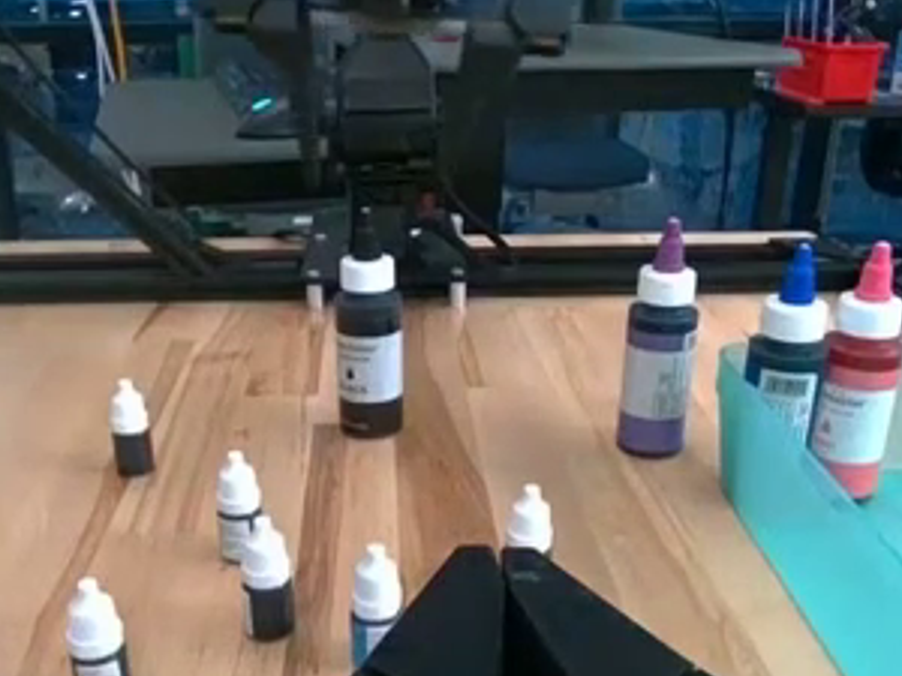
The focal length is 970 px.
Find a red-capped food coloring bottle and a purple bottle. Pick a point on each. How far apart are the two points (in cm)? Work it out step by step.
Red-capped food coloring bottle: at (867, 341), depth ≈ 42.8 cm
Purple bottle: at (659, 334), depth ≈ 47.5 cm
Difference in the image plane ≈ 8.0 cm
Depth difference = 47.5 - 42.8 = 4.7 cm
Straight-line distance = √(difference in the image plane² + depth difference²) = √(8.0² + 4.7²) = 9.3 cm
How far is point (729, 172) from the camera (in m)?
2.99
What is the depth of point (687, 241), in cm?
84.7
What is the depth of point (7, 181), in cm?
342.9
